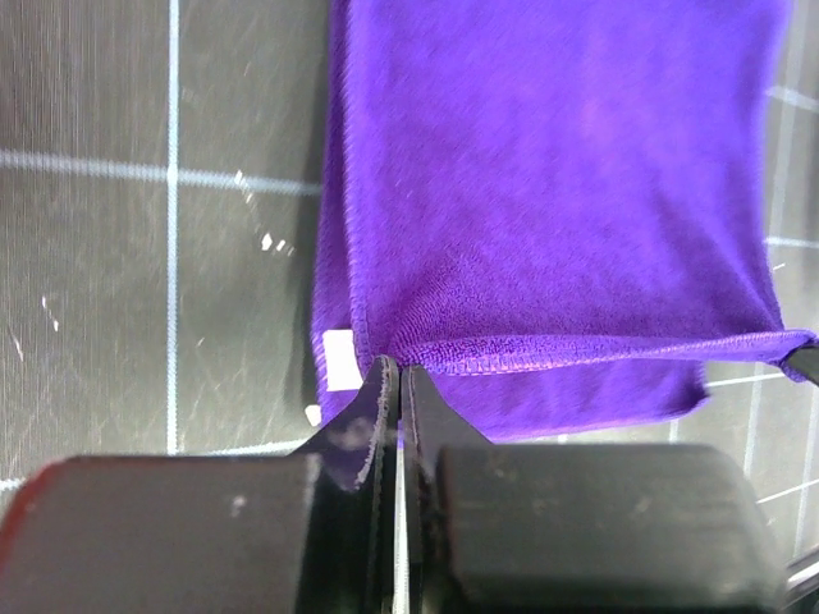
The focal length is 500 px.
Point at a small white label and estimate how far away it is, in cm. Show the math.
Pixel: (338, 360)
Endpoints: (339, 330), (345, 389)
Size in the image = √((345 − 339)² + (389 − 330)²) = 59 px
Actual size ≈ 2.5 cm
Distance = focal length × actual size / size in the image = 500 × 2.5 / 59 = 21.2 cm
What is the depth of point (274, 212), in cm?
20.1
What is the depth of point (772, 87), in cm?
36.3
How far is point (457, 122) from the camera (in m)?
0.235
